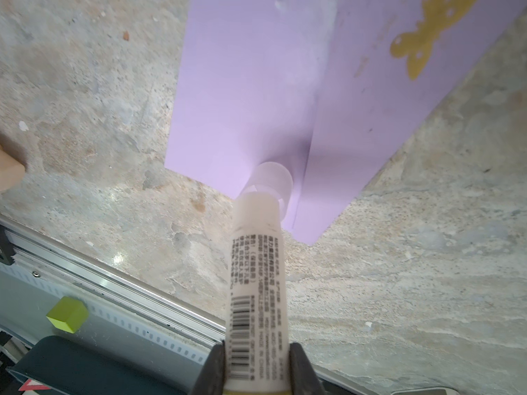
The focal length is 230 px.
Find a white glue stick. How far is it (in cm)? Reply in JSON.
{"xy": [257, 384], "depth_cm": 7.5}
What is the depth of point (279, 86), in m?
0.11
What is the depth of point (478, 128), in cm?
10.1
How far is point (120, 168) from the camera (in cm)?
16.8
